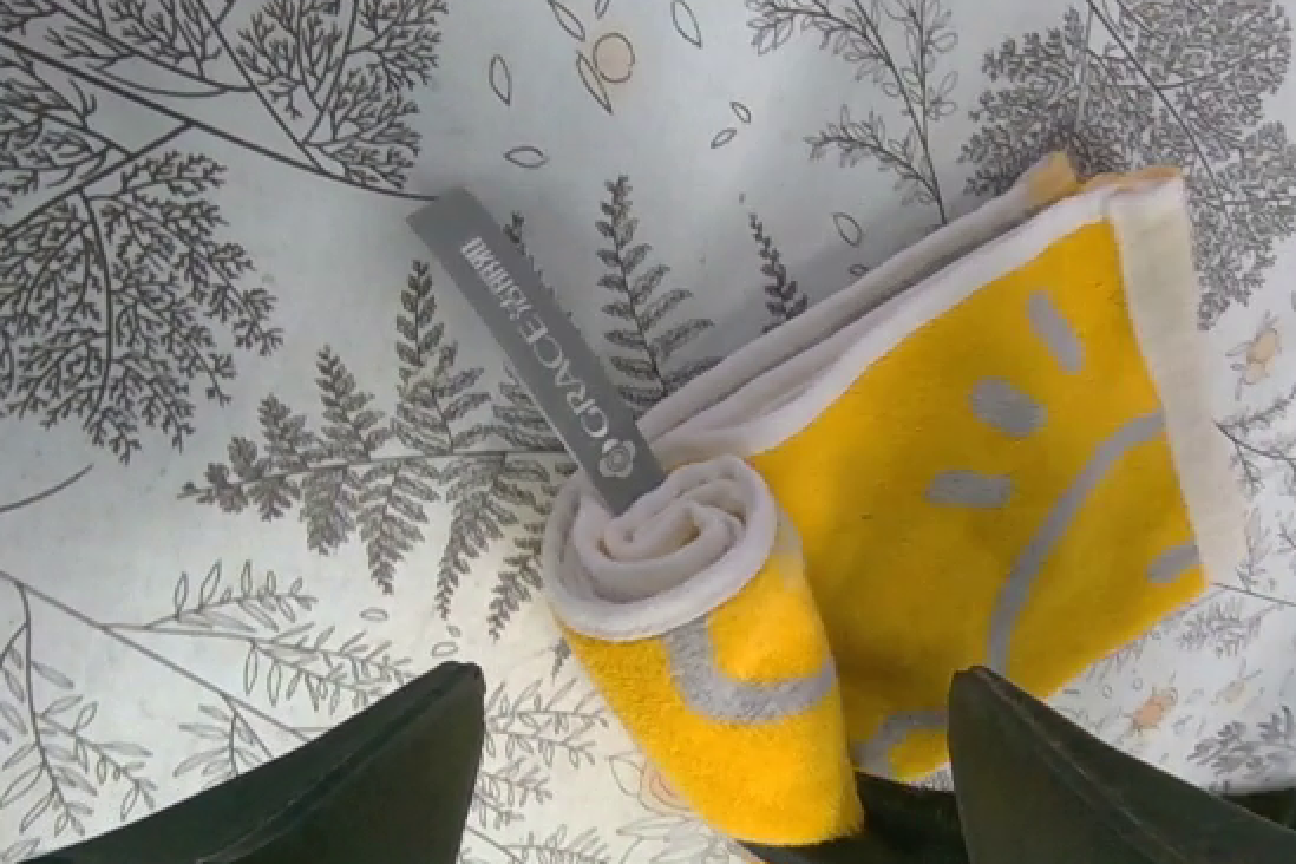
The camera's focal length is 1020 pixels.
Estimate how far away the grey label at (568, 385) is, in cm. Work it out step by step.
Real size ≈ 5.9 cm
Edge pixels: (439, 198), (643, 494)
Apparent size = √((643 − 439)² + (494 − 198)²) = 359 px
Depth = focal length × real size ÷ apparent size = 1020 × 5.9 ÷ 359 = 16.8 cm
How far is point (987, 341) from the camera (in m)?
0.212
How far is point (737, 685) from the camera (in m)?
0.180
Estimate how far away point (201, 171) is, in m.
0.145
